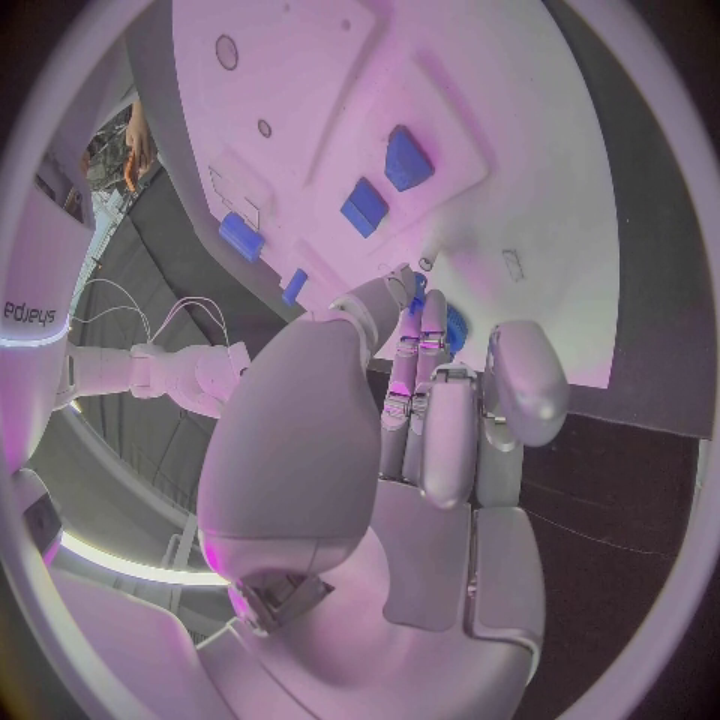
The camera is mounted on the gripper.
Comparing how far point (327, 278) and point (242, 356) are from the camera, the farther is point (242, 356).
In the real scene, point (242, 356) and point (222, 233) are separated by 17 cm, point to point.
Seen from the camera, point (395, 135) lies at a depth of 7 cm.
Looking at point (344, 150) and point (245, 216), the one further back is point (245, 216).
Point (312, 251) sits 21 cm from the camera.
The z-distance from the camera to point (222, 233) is 23 cm.
